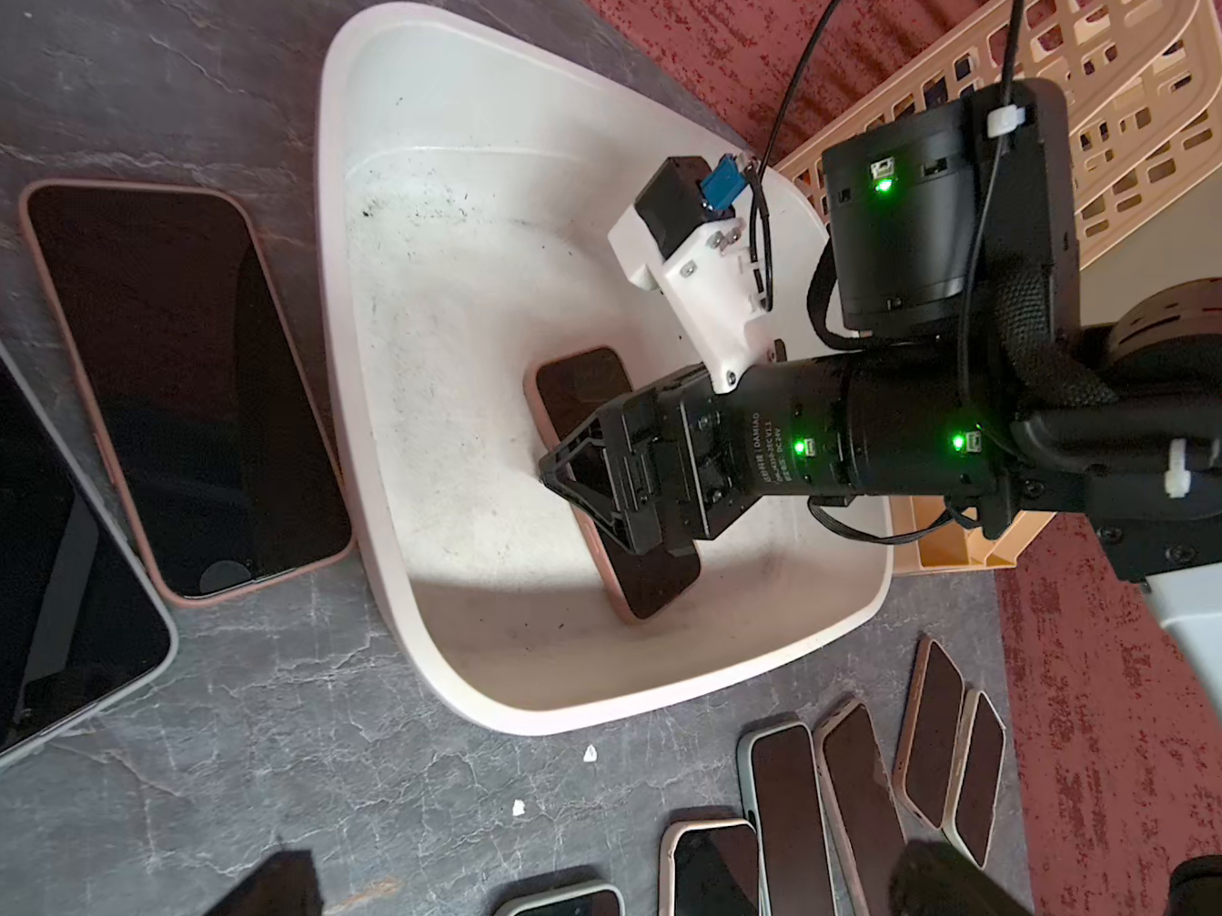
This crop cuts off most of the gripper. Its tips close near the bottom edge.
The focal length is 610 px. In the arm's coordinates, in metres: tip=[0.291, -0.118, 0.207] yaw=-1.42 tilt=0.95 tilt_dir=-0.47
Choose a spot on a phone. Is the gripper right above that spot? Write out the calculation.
Phone: pixel (220, 462)
Spot straight below the gripper: (298, 767)
Error right in the image ≈ -0.042 m
Error up in the image ≈ 0.107 m
Image right, in the arm's axes = (cos(yaw), sin(yaw)) = (cos(-1.42), sin(-1.42)) = (0.150, -0.989)
Image up, in the arm's axes = (-sin(yaw), cos(yaw)) = (0.989, 0.150)
Move = error right × image right + error up × image up = -0.042 × (0.150, -0.989) + 0.107 × (0.989, 0.150) = (0.100, 0.058) m
Goal = tip + move = (0.291, -0.118) + (0.100, 0.058) = (0.391, -0.060) m
Distance to move = √(0.100² + 0.058²) = 0.116 m
Lined up (within 0.02 m)? 0.116 ≥ 0.02, so no
